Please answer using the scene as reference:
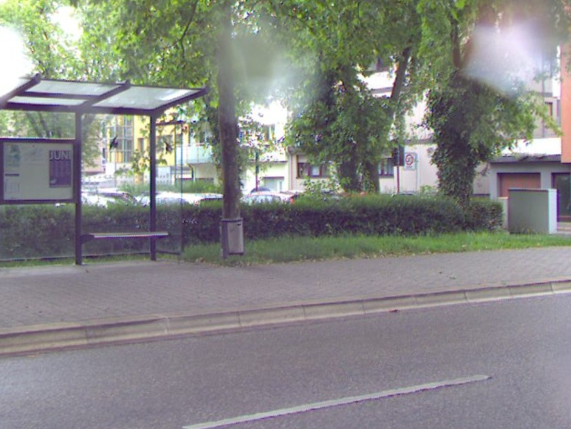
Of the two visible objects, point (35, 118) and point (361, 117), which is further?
point (35, 118)

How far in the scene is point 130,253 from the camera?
14266 mm

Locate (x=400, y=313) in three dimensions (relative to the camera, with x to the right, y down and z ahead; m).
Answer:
(1.30, 1.11, 10.38)

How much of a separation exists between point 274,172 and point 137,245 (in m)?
37.1

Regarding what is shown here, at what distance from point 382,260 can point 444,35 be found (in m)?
9.50

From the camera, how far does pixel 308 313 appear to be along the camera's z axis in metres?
10.2

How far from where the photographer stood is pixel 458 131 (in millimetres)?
23085

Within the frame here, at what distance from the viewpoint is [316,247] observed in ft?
50.4

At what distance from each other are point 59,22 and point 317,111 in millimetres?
24672

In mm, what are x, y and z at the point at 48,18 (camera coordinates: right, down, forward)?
(-13782, -10976, 46360)

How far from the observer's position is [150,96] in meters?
14.1

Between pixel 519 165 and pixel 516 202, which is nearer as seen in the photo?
pixel 516 202

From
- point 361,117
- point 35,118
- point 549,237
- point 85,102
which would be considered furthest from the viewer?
point 35,118

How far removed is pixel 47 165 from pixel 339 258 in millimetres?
5096

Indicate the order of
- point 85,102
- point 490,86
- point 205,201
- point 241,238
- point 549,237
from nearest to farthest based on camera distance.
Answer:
point 85,102 < point 241,238 < point 205,201 < point 549,237 < point 490,86

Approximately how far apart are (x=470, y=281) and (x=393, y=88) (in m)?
18.2

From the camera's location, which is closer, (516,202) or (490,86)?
(490,86)

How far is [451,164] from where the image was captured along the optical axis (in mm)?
23254

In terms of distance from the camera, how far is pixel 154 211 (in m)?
17.0

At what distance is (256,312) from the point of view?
9891mm

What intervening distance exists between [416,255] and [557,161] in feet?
87.3

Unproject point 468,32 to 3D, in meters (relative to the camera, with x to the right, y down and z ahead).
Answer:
(4.51, -4.46, 22.09)

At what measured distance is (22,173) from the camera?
12830 millimetres
